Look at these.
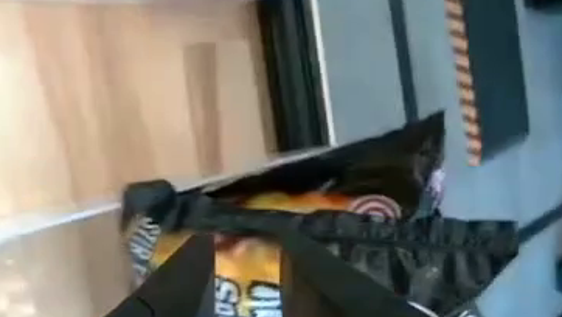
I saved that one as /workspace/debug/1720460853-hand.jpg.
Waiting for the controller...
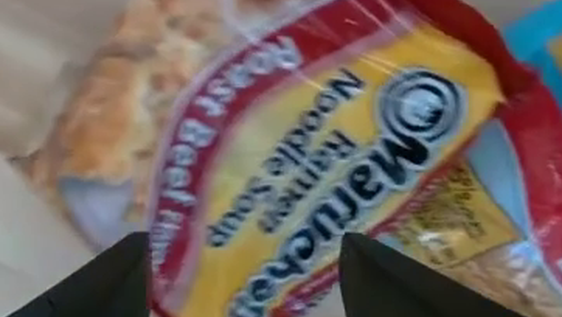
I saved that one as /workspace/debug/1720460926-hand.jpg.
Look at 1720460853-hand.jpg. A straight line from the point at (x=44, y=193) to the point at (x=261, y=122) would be 0.1 metres long.
